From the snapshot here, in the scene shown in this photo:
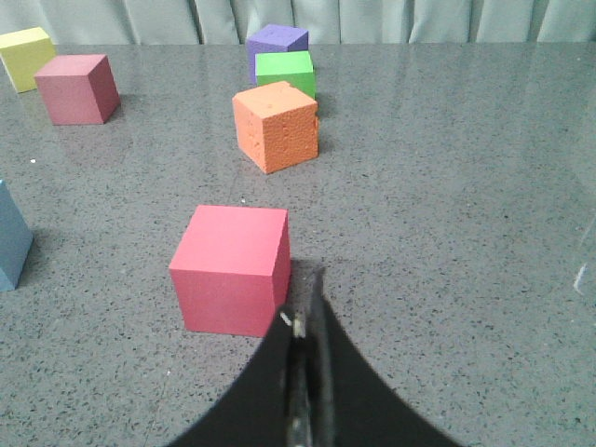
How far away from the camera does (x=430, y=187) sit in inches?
16.51

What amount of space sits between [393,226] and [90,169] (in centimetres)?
30.3

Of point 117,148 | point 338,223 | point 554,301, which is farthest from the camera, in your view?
point 117,148

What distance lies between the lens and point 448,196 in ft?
1.341

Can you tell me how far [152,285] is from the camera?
0.338 m

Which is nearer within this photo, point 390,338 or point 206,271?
point 206,271

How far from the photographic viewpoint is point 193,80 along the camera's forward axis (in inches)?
24.71

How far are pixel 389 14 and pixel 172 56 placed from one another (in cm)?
33.4

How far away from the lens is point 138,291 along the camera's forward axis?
0.334m

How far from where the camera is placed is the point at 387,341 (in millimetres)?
294

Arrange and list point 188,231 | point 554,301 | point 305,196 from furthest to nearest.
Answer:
1. point 305,196
2. point 554,301
3. point 188,231

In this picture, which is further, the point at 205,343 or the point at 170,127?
the point at 170,127

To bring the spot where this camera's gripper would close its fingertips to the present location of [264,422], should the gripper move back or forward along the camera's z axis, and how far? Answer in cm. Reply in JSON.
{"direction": "back", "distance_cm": 4.9}

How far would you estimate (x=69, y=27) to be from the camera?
0.746m

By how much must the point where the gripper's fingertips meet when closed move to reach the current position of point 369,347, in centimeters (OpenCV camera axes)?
(4.4, 5.3, 17.4)

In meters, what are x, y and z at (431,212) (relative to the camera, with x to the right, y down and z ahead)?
(0.116, 0.000, 0.391)

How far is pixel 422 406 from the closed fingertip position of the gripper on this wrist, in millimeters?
177

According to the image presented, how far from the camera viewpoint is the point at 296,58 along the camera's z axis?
515mm

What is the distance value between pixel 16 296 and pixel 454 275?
318 millimetres

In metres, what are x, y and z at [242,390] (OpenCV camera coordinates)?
(-0.009, 0.030, 0.077)

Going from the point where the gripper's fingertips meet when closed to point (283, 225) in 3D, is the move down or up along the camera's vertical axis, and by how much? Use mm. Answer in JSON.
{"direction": "up", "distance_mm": 23}

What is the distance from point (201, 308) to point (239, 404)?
8.78 inches

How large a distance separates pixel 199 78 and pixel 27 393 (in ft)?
1.517

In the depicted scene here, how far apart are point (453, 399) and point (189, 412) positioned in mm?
150

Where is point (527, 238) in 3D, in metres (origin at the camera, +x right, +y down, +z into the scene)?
(0.182, 0.021, 0.363)

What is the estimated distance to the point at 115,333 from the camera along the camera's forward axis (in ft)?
1.003
